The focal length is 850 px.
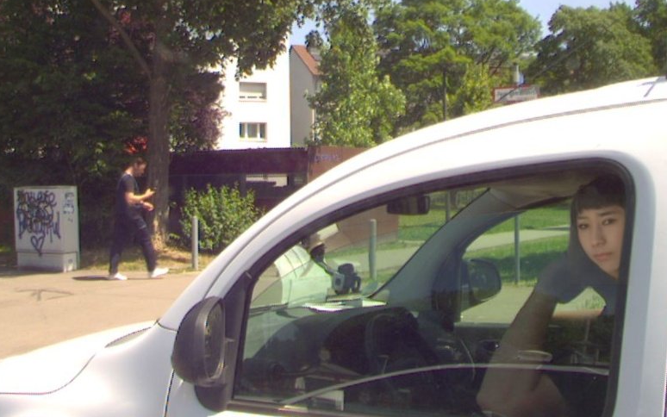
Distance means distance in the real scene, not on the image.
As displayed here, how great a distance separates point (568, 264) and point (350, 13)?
664 inches

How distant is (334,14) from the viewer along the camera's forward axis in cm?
1856

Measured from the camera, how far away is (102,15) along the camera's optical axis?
51.9ft

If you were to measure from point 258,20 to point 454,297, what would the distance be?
38.8ft

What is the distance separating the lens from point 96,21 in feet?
49.8

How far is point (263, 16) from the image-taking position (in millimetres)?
14732

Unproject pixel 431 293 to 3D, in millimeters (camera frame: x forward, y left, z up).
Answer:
(3432, -378, -324)

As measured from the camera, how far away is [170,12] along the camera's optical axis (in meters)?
15.1

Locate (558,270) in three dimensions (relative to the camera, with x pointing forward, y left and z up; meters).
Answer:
(1.87, -0.48, -0.13)

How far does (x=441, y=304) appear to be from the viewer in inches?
134

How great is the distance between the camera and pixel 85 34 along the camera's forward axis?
15067mm

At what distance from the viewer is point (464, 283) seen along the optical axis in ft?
11.0

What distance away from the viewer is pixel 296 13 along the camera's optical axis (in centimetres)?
1607

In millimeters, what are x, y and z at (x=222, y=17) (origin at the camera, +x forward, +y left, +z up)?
(15434, 2073, 3384)
